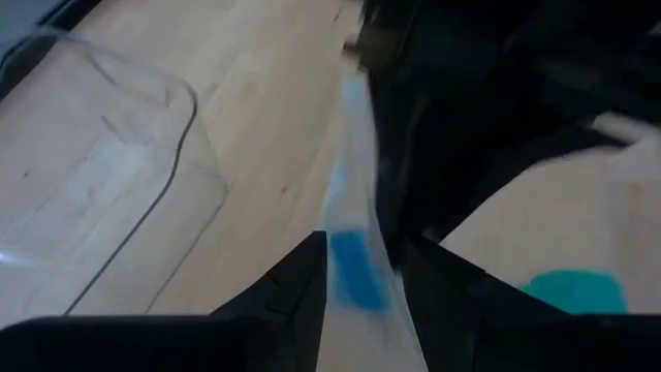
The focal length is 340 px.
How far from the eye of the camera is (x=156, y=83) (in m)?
0.36

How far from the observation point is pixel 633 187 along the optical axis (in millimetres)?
294

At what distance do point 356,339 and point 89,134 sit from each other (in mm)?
317

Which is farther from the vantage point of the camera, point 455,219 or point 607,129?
point 455,219

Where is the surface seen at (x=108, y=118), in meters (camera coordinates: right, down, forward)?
(-0.228, -0.072, 0.337)

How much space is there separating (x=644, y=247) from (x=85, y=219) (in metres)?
0.47

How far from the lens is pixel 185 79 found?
360mm

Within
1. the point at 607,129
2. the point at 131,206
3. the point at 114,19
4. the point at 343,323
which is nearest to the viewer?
the point at 607,129

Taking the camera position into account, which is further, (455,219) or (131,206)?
(131,206)

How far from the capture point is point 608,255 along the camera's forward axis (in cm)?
26.6

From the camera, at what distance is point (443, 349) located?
74 millimetres

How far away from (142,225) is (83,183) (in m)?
0.08

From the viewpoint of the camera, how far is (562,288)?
218mm

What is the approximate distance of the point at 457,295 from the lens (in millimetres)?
67

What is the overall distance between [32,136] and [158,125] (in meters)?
0.12

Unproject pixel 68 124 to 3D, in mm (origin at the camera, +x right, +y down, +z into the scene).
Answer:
(-267, -65, 334)

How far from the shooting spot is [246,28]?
0.40 metres

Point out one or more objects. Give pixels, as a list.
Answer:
- blue roll (355,271)
- clear bag (351,196)
